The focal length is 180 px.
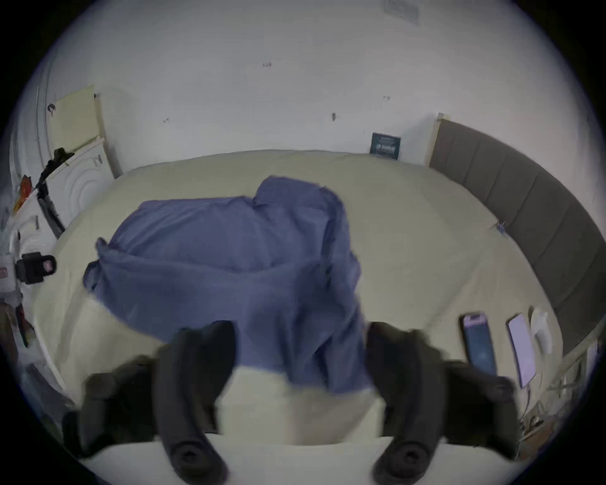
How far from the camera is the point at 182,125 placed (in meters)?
0.75

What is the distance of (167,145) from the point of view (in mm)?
818

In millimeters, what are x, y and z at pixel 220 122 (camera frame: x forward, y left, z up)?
(774, 451, 661)

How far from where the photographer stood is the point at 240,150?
0.90 m

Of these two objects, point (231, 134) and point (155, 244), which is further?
point (231, 134)

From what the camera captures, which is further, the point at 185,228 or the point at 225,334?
the point at 185,228

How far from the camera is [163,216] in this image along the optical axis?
14.44 inches

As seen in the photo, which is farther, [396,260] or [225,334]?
[396,260]

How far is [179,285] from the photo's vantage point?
0.776 feet

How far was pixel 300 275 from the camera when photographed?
0.809 ft

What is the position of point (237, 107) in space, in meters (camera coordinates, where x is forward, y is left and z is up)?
(0.727, 0.346, 0.711)

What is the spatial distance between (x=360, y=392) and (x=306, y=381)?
0.07 metres

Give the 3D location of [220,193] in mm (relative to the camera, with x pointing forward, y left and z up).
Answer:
(472, 238, 143)

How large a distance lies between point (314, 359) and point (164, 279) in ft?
0.87

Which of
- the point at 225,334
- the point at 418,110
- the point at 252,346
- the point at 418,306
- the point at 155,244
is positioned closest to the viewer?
the point at 225,334

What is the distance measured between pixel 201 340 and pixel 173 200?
51.6cm

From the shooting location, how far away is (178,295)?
226 mm

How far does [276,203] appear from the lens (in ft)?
1.24

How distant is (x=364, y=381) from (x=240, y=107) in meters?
1.11

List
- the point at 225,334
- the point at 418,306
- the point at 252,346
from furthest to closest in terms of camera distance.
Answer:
the point at 418,306
the point at 252,346
the point at 225,334

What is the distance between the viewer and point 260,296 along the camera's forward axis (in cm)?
22.8

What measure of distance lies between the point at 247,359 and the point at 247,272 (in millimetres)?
124

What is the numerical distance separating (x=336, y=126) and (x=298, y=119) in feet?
0.66
